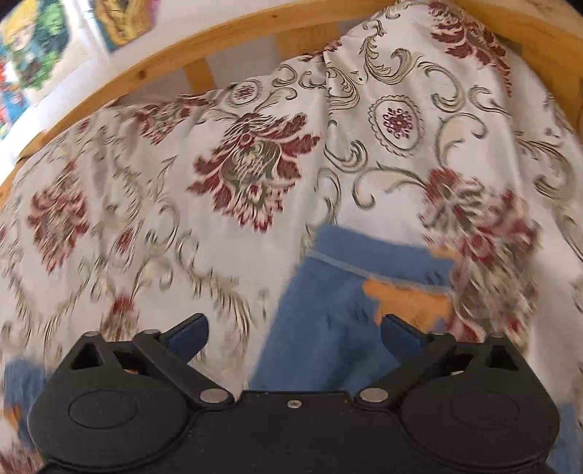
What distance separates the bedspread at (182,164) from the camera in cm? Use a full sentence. The distance from the camera to the bedspread at (182,164) is 33.5 cm.
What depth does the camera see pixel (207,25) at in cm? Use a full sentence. From where the picture was taken, pixel (207,25) is about 38.7 cm away.
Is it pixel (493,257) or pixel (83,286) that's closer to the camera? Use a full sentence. Measured from the camera, the closer of pixel (493,257) and pixel (83,286) is pixel (493,257).
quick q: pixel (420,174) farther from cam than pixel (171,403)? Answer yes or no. Yes
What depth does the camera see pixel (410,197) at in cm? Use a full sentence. Pixel (410,197) lies at roughly 23.9 cm from the camera.
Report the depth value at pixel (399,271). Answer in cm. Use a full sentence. Pixel (399,271) appears at a camera distance of 21.1 cm.
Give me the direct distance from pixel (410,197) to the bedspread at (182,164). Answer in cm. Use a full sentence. A straight line from pixel (410,197) to the bedspread at (182,164) would be 28.7 cm long.
